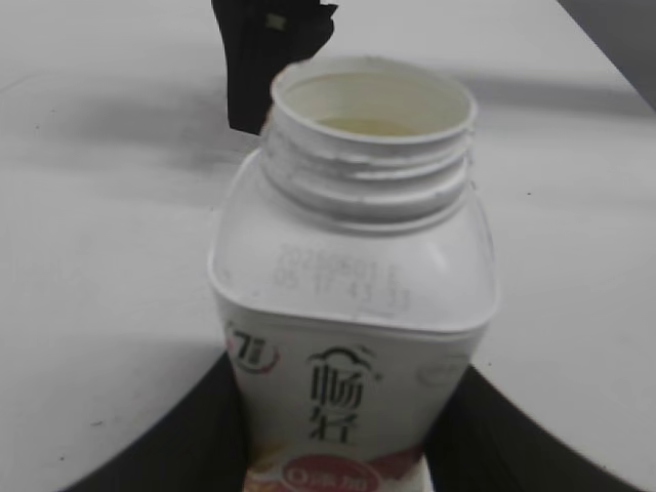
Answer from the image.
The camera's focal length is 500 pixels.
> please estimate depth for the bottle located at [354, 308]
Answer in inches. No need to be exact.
It's 3 inches away.
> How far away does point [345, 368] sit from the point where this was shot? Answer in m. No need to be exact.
The camera is 0.09 metres from point [345, 368].
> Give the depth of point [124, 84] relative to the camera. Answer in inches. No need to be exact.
Its depth is about 14 inches.
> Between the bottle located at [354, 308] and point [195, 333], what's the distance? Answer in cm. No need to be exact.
approx 13 centimetres
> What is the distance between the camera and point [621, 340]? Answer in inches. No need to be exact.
About 8 inches.
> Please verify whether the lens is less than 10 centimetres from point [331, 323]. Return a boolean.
true
